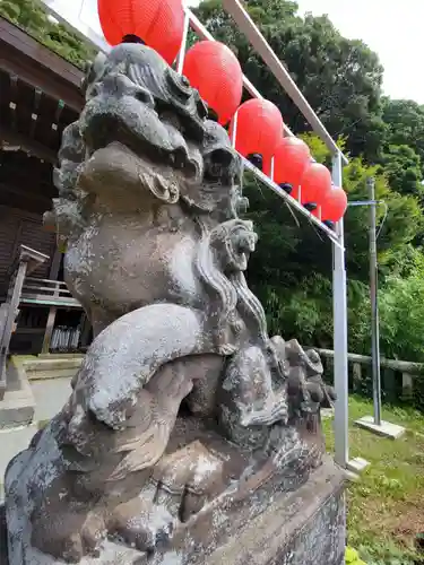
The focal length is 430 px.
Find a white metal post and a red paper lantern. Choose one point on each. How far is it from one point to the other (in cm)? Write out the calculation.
White metal post: at (339, 333), depth: about 401.0 cm
Red paper lantern: at (215, 77), depth: about 269.0 cm
Gap in the image plane: about 212.5 cm
Depth gap = 401.0 - 269.0 = 132.0 cm
Distance = sqrt(gap in the image plane^2 + depth gap^2) = sqrt(212.5^2 + 132.0^2) = 250.2 cm
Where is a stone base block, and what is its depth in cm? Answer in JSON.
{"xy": [381, 428], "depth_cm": 469.8}
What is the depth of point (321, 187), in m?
3.688
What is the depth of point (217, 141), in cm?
179.3
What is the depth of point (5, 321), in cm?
378.9
